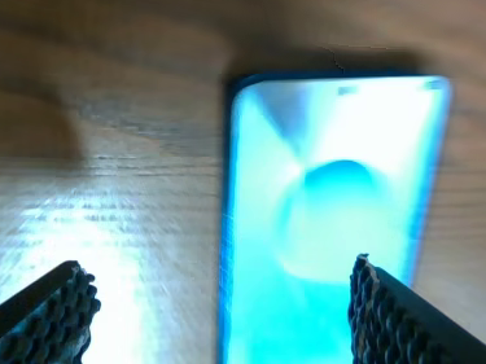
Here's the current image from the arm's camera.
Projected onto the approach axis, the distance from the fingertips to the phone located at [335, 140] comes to 4 centimetres.
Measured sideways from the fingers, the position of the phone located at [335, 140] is 3 centimetres right.
